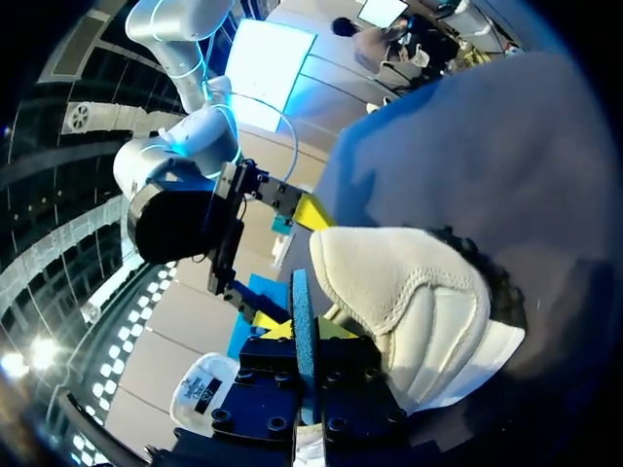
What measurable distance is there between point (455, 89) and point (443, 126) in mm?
68

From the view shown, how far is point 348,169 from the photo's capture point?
1.720 feet

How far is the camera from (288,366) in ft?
0.225

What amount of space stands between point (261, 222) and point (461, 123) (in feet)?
8.062

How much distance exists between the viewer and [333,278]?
0.070 meters

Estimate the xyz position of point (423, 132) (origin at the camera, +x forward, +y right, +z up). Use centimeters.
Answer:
(22.9, 15.9, 14.7)

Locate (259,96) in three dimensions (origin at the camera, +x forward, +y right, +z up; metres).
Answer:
(1.479, -0.451, 1.256)

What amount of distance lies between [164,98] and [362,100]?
270.89 inches

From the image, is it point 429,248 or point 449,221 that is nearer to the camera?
point 429,248

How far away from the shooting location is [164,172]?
0.177 meters

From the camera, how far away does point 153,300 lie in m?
4.300

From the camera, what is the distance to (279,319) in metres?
0.169

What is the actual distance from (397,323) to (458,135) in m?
0.215

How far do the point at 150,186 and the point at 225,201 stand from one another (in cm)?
6.8

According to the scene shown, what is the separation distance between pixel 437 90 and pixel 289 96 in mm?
1679

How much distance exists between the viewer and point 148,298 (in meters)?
4.277

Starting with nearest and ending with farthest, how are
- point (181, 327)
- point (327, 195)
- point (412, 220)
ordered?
point (412, 220), point (327, 195), point (181, 327)

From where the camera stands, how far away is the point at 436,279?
0.208ft

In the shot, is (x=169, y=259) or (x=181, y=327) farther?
(x=181, y=327)

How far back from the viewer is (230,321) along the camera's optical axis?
210.1cm

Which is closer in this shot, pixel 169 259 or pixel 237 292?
pixel 169 259

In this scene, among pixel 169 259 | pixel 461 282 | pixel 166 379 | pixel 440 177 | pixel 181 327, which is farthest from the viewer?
pixel 181 327

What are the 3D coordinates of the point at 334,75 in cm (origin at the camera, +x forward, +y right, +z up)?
(143.7, 22.0, 148.2)
